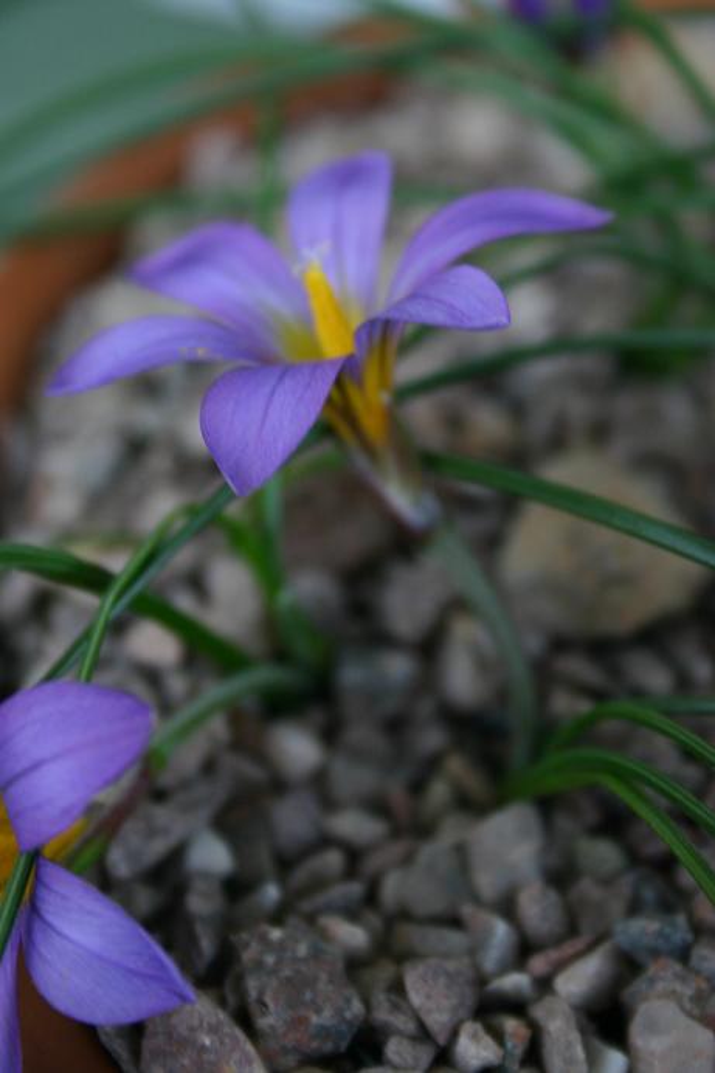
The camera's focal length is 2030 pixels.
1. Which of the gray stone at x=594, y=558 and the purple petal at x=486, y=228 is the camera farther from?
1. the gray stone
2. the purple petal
1
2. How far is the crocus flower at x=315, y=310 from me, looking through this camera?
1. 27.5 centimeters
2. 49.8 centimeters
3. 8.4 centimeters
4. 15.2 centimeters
4
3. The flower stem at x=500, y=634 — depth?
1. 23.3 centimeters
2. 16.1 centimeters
2
